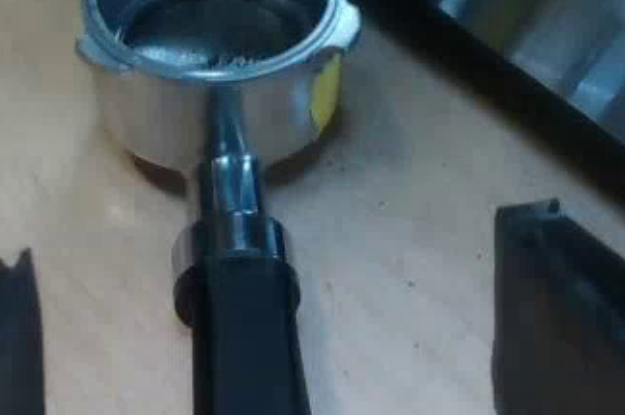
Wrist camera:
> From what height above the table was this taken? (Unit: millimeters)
It's 225 mm up.
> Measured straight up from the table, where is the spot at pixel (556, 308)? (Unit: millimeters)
It's 134 mm up.
